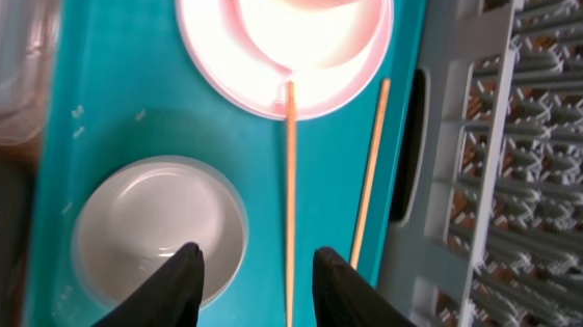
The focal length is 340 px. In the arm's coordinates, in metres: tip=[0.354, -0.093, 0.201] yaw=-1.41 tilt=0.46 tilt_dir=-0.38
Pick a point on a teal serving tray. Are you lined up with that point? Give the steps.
Teal serving tray: at (139, 109)
Going straight down, the gripper lands at: (200, 166)
Gap right in the picture ≈ -0.048 m
Gap up in the picture ≈ 0.046 m
Picture right, in the arm's axes = (cos(yaw), sin(yaw)) = (cos(-1.41), sin(-1.41)) = (0.160, -0.987)
Picture up, in the arm's axes = (-sin(yaw), cos(yaw)) = (0.987, 0.160)
Move = gap right × picture right + gap up × picture up = -0.048 × (0.160, -0.987) + 0.046 × (0.987, 0.160) = (0.038, 0.055) m
Target = tip + move = (0.354, -0.093) + (0.038, 0.055) = (0.392, -0.038) m
Distance to move = √(0.038² + 0.055²) = 0.067 m
Lined up (within 0.02 m)? 0.067 ≥ 0.02, so no
